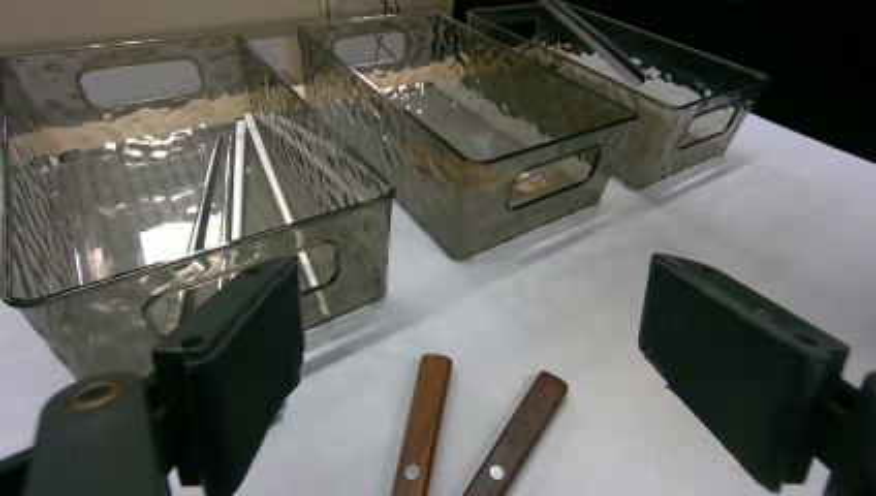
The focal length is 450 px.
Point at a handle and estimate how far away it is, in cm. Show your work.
Position in the image: (432, 377)
Endpoints: (407, 423), (439, 429)
Size in the image = √((439 - 407)² + (429 - 423)²) = 33 px
Real size ≈ 1.5 cm
Distance = focal length × real size / size in the image = 450 × 1.5 / 33 = 20.5 cm
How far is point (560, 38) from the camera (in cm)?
56.4
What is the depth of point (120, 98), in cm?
36.9
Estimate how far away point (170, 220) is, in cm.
30.0
